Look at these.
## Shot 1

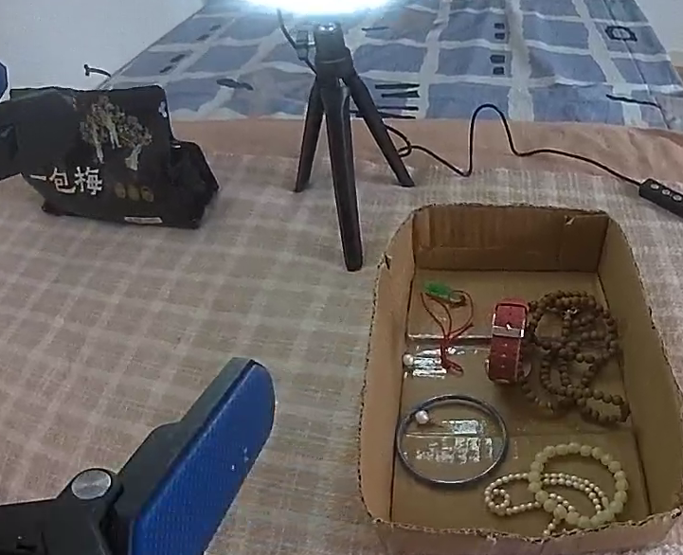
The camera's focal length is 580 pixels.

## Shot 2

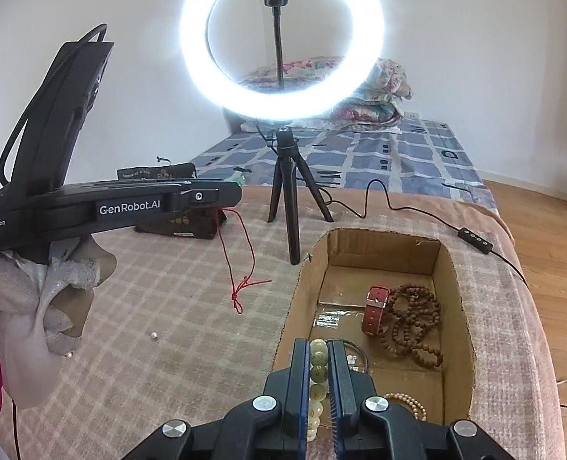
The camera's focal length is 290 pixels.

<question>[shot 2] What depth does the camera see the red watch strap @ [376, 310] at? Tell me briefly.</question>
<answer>Somewhere near 0.276 m.</answer>
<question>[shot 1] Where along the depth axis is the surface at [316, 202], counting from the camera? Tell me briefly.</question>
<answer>Estimated at 0.586 m.</answer>
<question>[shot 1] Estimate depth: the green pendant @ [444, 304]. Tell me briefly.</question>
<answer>It's about 0.446 m away.</answer>
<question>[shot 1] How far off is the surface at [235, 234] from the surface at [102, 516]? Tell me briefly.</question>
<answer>It comes to 0.496 m.</answer>
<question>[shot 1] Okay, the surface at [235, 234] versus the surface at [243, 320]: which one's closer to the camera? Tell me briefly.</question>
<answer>It's the surface at [243, 320].</answer>
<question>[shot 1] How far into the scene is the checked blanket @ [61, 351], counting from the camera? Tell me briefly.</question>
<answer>It's about 0.470 m away.</answer>
